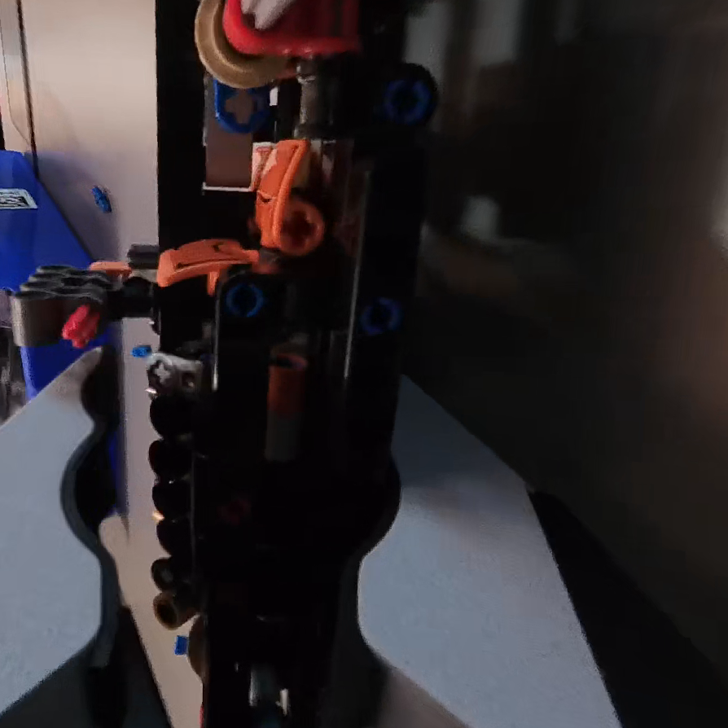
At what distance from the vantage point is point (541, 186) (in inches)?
4.36

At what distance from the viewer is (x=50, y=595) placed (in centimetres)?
6.8

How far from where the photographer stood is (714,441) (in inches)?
3.73

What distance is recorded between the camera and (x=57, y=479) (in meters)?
0.085

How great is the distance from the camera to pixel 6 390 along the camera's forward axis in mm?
376

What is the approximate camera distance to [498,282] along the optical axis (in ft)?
0.393
